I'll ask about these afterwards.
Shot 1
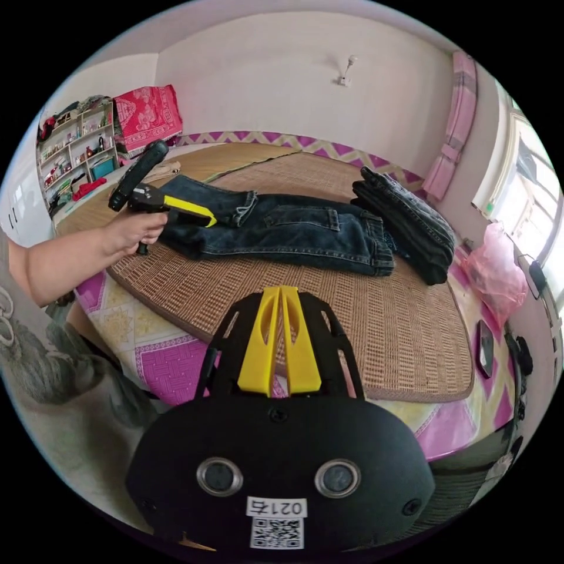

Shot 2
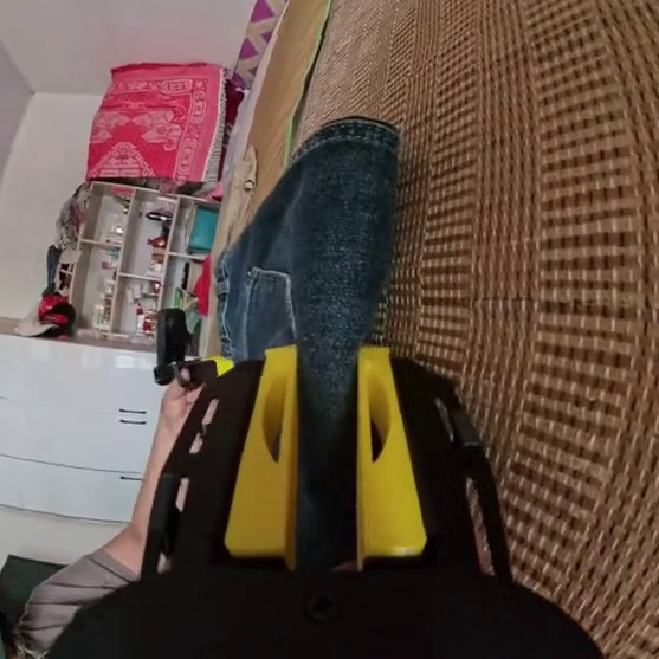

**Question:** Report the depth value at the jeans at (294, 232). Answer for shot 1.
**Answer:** Somewhere near 43.2 cm.

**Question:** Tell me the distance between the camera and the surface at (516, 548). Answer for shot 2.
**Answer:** Its depth is about 13.9 cm.

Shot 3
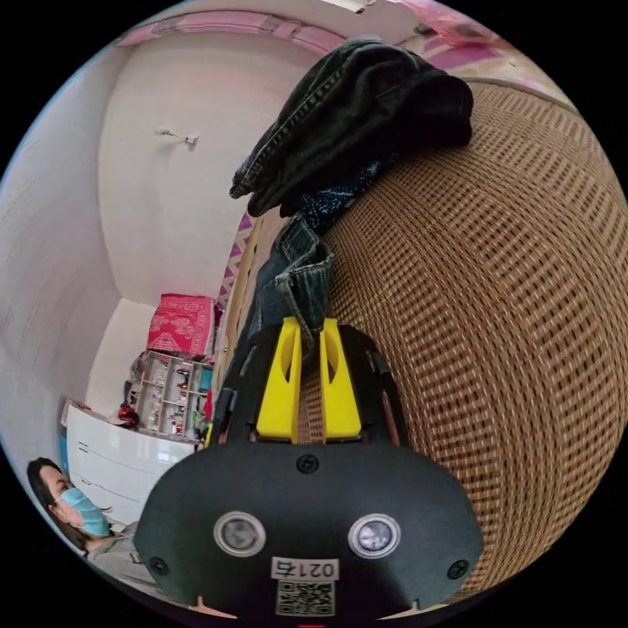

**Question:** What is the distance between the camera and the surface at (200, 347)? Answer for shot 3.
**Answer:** Approximately 339.3 cm.

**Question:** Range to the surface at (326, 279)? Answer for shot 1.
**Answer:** Roughly 43.9 cm.

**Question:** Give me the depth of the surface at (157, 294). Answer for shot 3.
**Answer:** Around 360.3 cm.

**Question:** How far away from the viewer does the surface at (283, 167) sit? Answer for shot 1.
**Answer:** Maybe 115.1 cm.

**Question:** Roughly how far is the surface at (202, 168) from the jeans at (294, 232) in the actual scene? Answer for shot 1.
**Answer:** Somewhere around 112.3 cm.

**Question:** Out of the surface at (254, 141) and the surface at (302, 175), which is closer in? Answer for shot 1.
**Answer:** The surface at (302, 175).

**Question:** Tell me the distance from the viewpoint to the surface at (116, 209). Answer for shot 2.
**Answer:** Roughly 321.3 cm from the viewpoint.

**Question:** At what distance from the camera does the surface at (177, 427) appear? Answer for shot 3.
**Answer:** It's 277.3 cm away.

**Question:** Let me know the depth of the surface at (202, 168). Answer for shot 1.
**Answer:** Around 98.0 cm.

